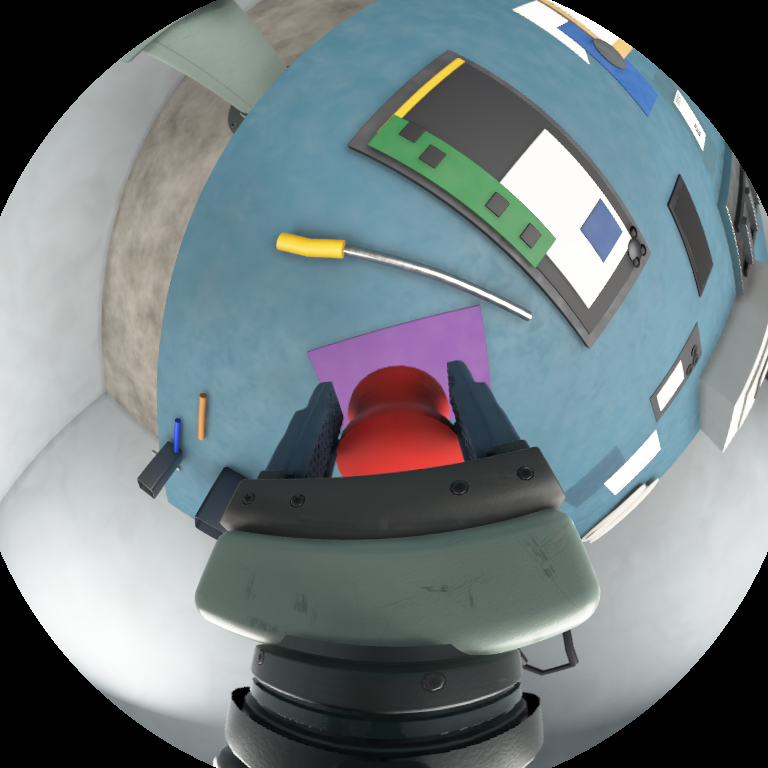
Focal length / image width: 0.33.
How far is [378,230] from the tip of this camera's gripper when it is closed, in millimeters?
238

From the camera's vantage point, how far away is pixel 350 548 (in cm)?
4.7

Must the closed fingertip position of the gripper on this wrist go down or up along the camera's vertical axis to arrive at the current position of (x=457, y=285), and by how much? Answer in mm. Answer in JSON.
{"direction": "up", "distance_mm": 131}

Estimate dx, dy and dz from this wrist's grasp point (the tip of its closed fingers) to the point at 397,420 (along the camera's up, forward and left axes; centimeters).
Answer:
(-1.3, -3.6, -0.1)

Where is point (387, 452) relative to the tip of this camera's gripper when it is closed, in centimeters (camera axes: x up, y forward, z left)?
(-3.1, -2.6, 0.3)

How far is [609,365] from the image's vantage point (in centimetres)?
35.3

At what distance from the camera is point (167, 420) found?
456 millimetres

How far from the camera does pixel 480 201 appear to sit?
238 mm

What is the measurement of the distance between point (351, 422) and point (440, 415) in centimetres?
4.5

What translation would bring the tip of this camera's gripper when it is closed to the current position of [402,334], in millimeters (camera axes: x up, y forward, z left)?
(73, 192, -21)

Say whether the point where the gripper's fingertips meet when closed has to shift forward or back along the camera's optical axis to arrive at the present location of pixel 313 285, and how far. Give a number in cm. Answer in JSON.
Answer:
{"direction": "forward", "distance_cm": 16.5}

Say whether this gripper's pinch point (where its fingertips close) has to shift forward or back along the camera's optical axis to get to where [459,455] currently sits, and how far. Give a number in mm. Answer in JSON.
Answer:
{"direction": "back", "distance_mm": 26}

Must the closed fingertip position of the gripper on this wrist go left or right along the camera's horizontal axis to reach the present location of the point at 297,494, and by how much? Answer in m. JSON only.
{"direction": "left", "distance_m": 0.029}

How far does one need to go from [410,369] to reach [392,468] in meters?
0.061

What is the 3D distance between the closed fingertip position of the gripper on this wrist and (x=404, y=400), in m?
0.018

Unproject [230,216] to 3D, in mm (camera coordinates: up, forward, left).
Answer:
(244, 263, 224)

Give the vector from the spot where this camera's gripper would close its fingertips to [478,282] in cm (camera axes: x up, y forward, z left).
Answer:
(14.2, 15.5, -12.3)

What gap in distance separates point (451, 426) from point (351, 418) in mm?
71

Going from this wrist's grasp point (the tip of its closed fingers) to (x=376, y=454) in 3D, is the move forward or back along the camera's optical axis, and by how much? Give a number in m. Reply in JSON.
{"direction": "back", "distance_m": 0.025}

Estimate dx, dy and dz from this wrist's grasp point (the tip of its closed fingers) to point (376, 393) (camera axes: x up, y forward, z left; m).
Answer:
(-0.001, -0.003, 0.009)
